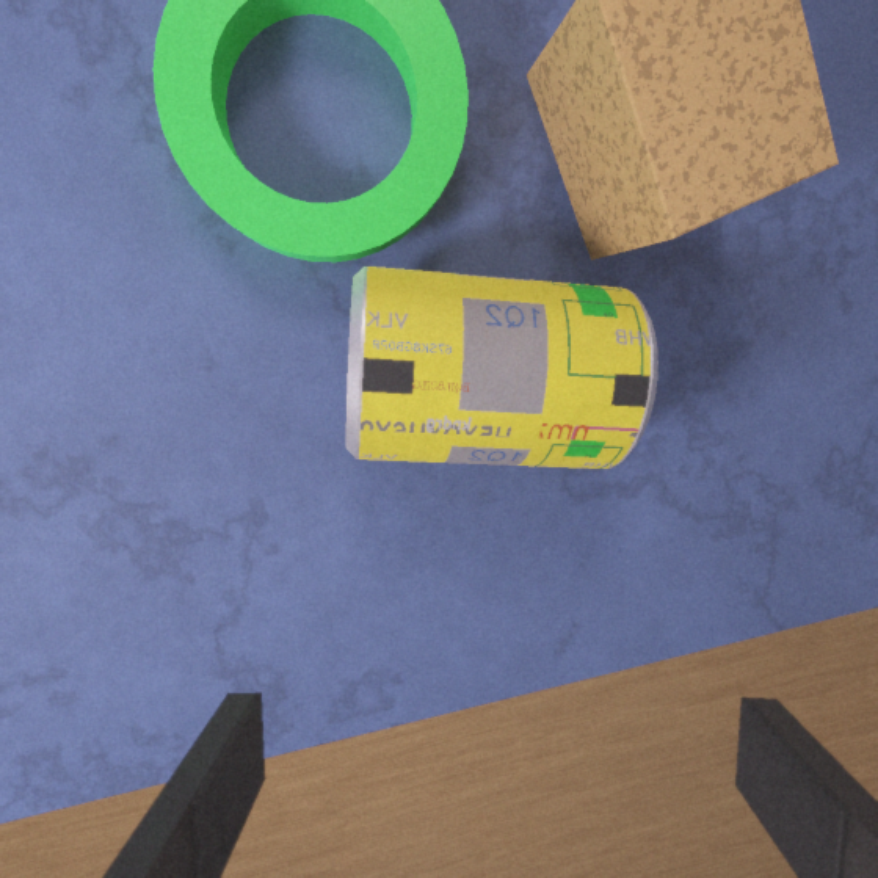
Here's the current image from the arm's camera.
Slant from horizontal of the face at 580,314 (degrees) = 42
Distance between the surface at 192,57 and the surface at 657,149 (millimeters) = 168
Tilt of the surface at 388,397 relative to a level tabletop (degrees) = 12
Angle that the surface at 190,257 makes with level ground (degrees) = 0
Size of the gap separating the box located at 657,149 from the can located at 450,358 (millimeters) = 14
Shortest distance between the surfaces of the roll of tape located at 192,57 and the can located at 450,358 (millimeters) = 9
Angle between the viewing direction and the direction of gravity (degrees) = 14
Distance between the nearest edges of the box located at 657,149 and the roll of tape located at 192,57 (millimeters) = 31
